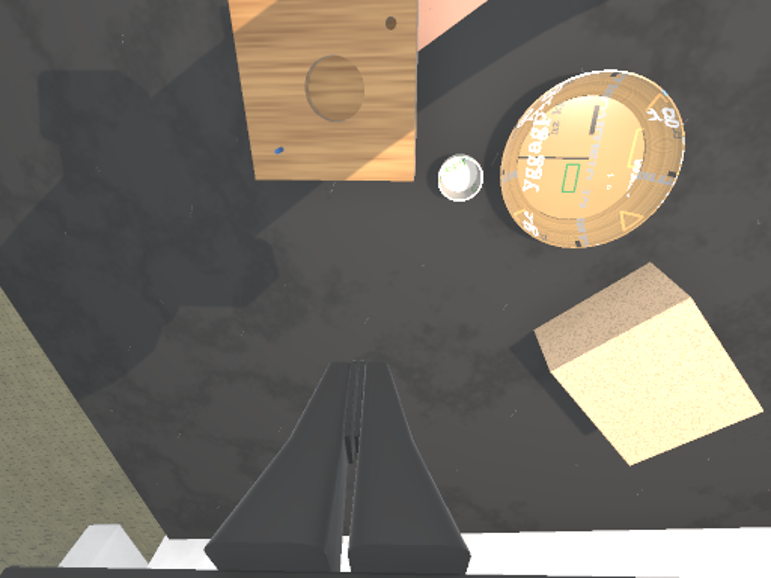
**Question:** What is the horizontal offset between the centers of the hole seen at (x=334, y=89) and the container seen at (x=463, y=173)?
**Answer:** 12 centimetres

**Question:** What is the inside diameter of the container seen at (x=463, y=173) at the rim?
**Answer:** 4 centimetres

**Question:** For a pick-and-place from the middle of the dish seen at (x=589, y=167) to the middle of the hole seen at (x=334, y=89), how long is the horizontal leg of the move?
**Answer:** 21 centimetres

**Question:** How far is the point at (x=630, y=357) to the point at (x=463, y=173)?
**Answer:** 22 centimetres

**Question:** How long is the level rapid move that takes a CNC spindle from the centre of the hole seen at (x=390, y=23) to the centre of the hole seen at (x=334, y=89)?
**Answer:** 6 centimetres

